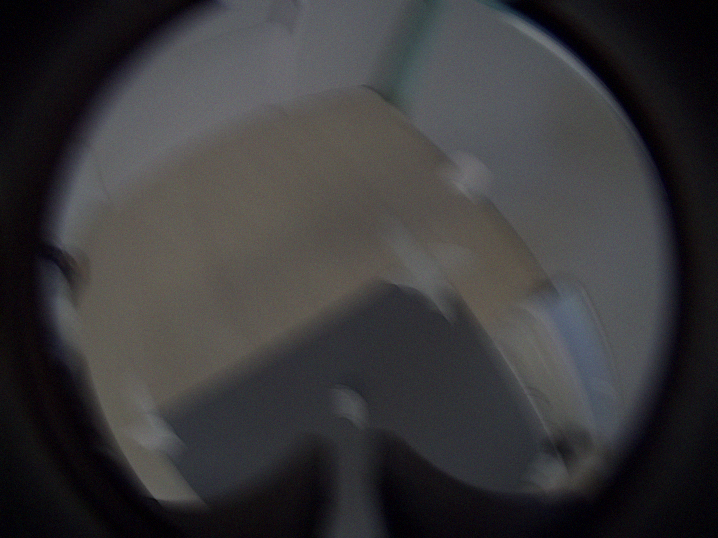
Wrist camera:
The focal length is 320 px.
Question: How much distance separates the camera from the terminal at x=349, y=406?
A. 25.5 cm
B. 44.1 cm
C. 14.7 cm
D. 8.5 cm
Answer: A

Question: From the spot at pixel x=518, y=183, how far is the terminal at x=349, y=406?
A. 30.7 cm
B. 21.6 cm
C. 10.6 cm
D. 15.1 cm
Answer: A

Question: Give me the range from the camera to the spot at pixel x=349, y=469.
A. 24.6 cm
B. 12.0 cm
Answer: A

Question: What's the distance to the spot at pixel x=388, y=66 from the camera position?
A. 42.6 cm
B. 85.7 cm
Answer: A

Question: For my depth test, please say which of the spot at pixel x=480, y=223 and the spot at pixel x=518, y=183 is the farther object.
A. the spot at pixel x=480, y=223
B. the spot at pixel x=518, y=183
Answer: A

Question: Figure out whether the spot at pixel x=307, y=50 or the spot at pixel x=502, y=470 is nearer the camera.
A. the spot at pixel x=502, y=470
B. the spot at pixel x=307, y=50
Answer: A

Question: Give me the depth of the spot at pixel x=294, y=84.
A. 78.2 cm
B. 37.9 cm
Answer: B

